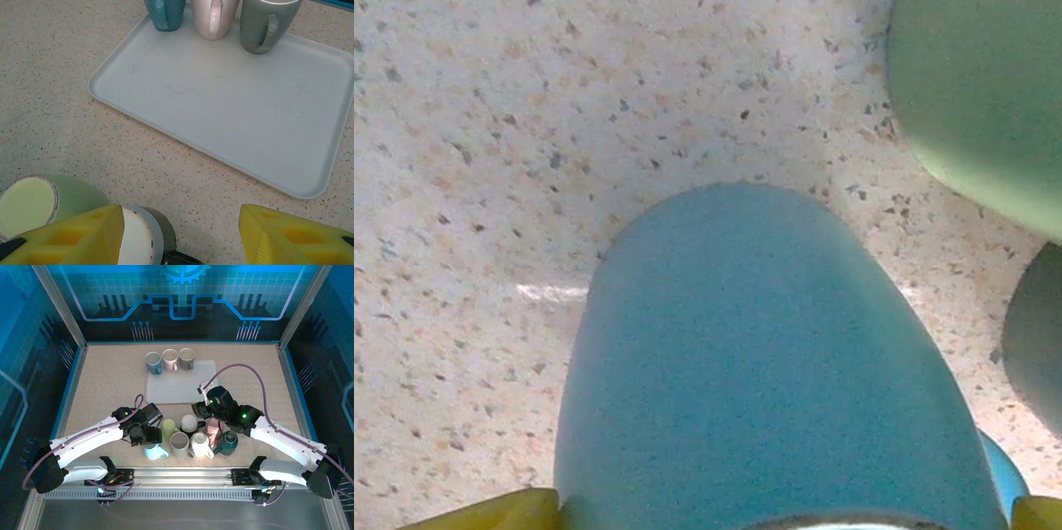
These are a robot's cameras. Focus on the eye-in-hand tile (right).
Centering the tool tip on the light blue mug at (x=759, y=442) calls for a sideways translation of 0.3 cm left.
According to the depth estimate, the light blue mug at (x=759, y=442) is 7.8 cm from the camera.
